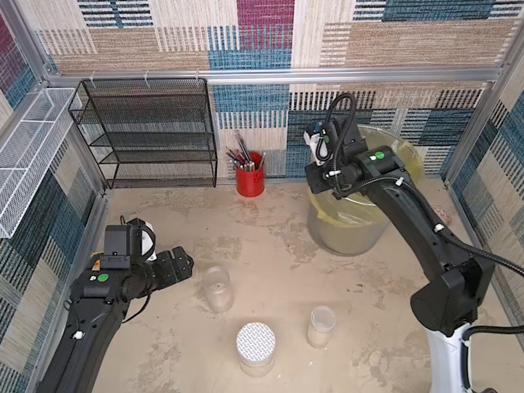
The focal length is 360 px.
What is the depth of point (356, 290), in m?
0.978
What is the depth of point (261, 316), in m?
0.943
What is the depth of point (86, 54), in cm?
91.6
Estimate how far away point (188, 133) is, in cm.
112.3
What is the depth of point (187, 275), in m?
0.714
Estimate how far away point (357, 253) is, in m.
1.044
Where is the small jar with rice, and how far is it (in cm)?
(320, 334), 84.9 cm
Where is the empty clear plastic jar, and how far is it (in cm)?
(220, 297), 91.6 cm
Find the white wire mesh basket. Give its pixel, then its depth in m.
(53, 112), 0.937 m
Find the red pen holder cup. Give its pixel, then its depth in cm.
(249, 183), 116.0 cm
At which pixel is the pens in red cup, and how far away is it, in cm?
(240, 159), 114.2 cm
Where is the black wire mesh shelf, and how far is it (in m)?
(146, 133), 1.124 m
